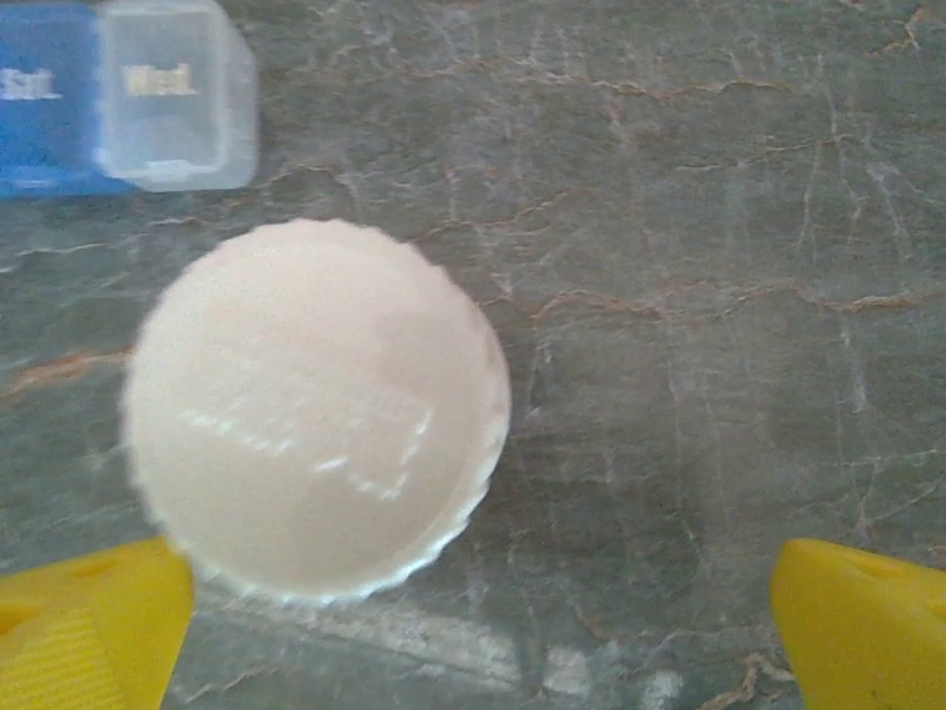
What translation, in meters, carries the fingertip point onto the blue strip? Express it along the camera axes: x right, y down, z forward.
(-0.094, -0.083, 0.032)
